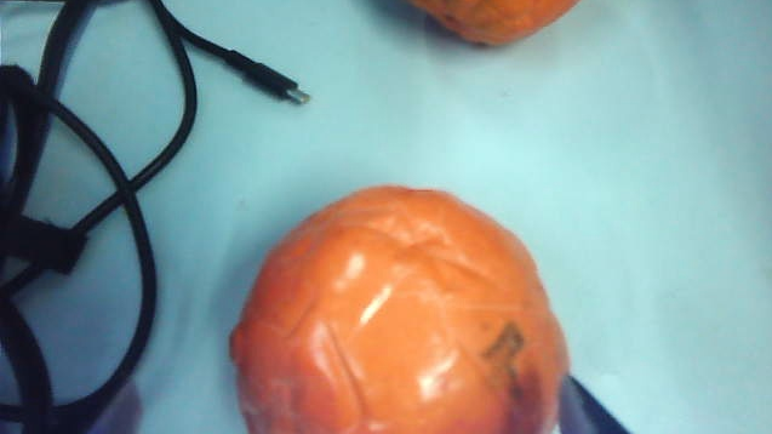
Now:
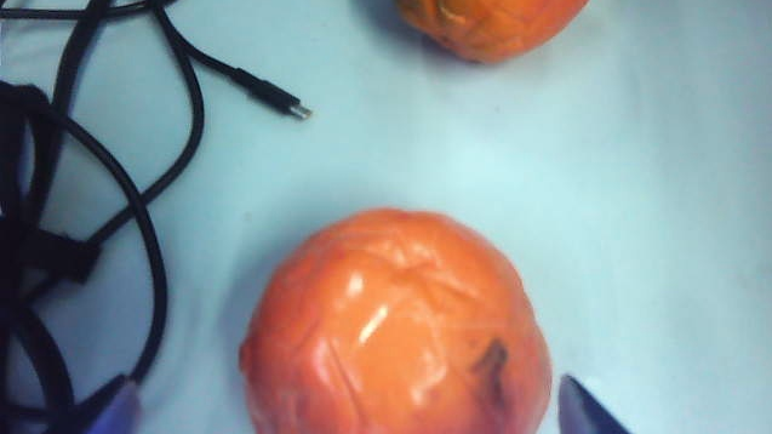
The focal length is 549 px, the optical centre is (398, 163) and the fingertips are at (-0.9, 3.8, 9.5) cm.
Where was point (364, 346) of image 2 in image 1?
[366, 329]
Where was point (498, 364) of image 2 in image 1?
[513, 350]
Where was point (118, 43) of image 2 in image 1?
[107, 26]
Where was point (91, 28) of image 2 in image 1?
[80, 8]
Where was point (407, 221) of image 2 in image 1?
[412, 197]
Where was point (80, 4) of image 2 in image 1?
out of view
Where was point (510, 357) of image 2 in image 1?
[526, 343]
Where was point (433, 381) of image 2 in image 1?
[442, 366]
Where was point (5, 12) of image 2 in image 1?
out of view
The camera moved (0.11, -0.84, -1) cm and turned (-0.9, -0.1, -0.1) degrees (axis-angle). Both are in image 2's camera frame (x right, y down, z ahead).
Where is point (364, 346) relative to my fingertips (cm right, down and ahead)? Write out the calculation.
In image 1: (366, 329)
Lens distortion: small
Without the rotation = (366, 329) rotated by (0.9, 0.1, 0.1) degrees = (367, 320)
Shift in y = 320 - 346 = -26 px
Pixels from centre = 320 - 163 = 157 px
Depth = (focal length * move down - pixels from centre * move ahead) / shift = (549 * (-0.84) - 157 * (-1)) / (-26) = (-461.16 - (-157)) / (-26) = -304.16 / (-26) = 11.7 cm
Right of the camera = (x - centre x) * depth / focal length = (364 - 398) * 11.7 / 549 = -0.7 cm
Down from the camera = (y - centre y) * depth / focal length = (346 - 163) * 11.7 / 549 = 3.9 cm
Offset = (right, down, depth) - fingertips = (-0.7, 3.9, 11.7) - (-0.9, 3.8, 9.5) = (0.2, 0.1, 2.2) cm
Would closing now pinch that exact spot? no
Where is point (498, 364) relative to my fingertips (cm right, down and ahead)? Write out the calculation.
In image 1: (513, 350)
Lens distortion: small
Without the rotation = (513, 350) rotated by (0.9, 0.1, 0.1) degrees = (513, 341)
Shift in y = 341 - 364 = -23 px
Pixels from centre = 341 - 163 = 178 px
Depth = (focal length * move down - pixels from centre * move ahead) / shift = (549 * (-0.84) - 178 * (-1)) / (-23) = (-461.16 - (-178)) / (-23) = -283.16 / (-23) = 12.3 cm
Right of the camera = (x - centre x) * depth / focal length = (498 - 398) * 12.3 / 549 = 2.2 cm
Down from the camera = (y - centre y) * depth / focal length = (364 - 163) * 12.3 / 549 = 4.5 cm
Offset = (right, down, depth) - fingertips = (2.2, 4.5, 12.3) - (-0.9, 3.8, 9.5) = (3.1, 0.7, 2.8) cm
Would closing now pinch that exact spot? no
